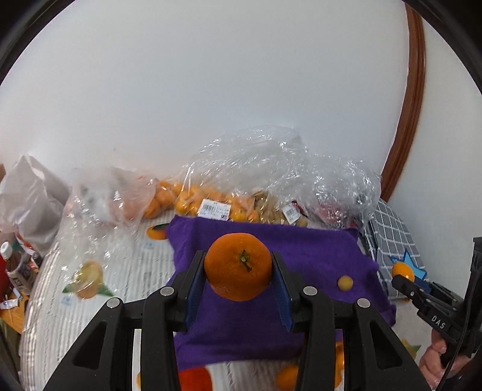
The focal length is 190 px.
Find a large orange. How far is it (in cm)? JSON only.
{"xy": [238, 266], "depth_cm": 9.8}
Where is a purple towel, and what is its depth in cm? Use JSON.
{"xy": [228, 330], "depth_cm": 18.7}
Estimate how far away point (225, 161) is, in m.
0.370
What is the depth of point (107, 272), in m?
0.209
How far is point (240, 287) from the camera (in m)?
0.096
